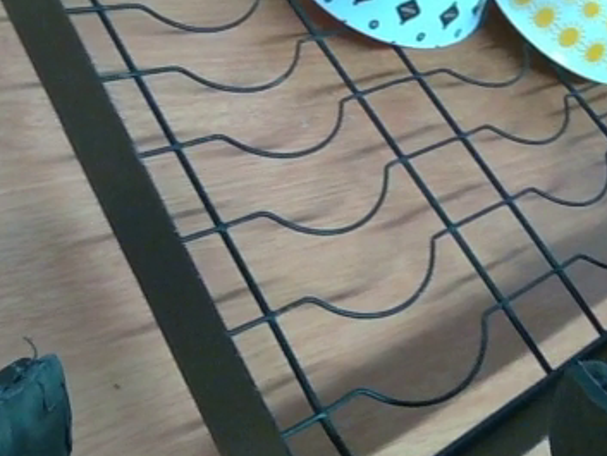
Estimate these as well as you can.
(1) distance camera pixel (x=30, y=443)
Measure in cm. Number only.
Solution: 8.6
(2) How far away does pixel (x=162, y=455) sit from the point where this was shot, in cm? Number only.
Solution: 22.3
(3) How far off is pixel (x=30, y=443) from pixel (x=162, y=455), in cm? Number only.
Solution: 14.5
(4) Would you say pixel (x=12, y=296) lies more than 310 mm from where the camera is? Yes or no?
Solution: No.
